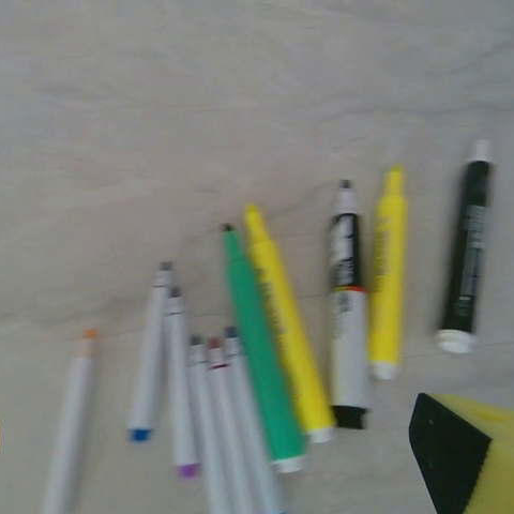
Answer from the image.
[request] With respect to the gripper, is the uncapped pens seen at column 261, row 343 located on the left or on the right?
[reply] Right.
